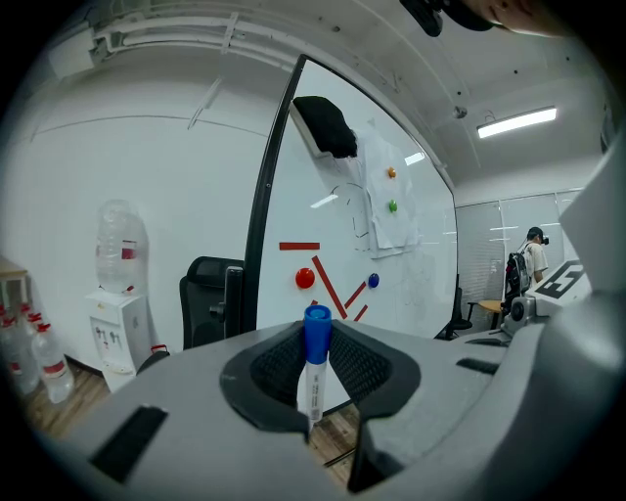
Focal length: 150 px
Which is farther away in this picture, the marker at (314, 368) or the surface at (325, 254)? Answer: the surface at (325, 254)
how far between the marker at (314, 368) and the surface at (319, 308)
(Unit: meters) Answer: 0.054 meters
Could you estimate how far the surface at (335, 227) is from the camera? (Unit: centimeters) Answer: 24.5 centimeters
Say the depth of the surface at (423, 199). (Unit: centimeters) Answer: 45.5 centimeters
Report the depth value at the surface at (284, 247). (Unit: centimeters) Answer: 19.9 centimeters
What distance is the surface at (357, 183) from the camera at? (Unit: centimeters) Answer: 27.5 centimeters
